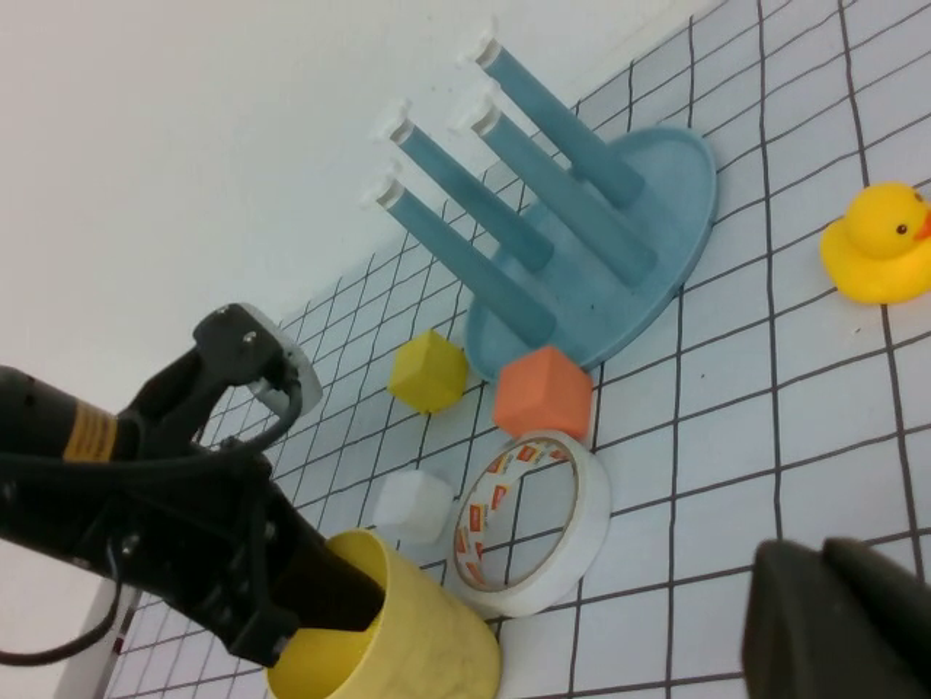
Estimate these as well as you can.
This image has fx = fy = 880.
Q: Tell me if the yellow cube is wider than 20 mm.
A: Yes.
